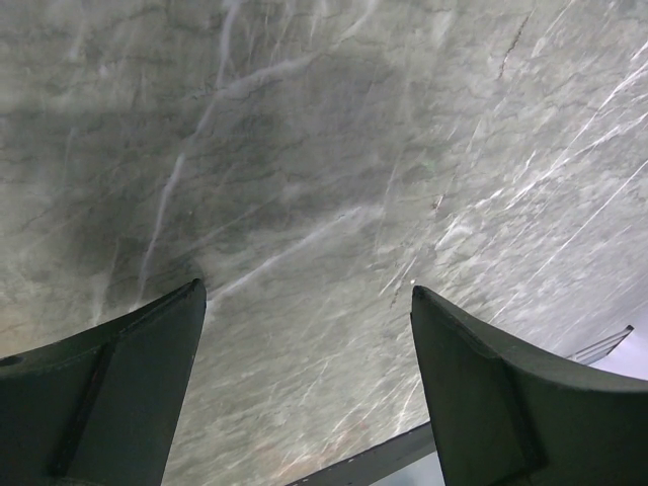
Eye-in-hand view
Q: Say the depth of the spot at [84, 114].
A: 10.0 cm.
Q: Camera-to-spot at [604, 184] range?
A: 26.5 cm.
Q: Using depth, how far is the spot at [604, 184] from the spot at [130, 457]?
A: 30.7 cm.
Q: For my depth test, please say which of the spot at [452, 467] and the spot at [599, 164] is the farther object.
A: The spot at [599, 164].
Q: dist the spot at [123, 383] to the spot at [84, 114]?
A: 6.7 cm.
Q: How far does the camera sit from the spot at [130, 457]?
A: 9.4 cm.
Q: Can you tell how far the spot at [123, 383] is from the camera?
A: 9.0 cm.
Q: Distance between the spot at [599, 164] and the spot at [22, 241] please
A: 29.4 cm.
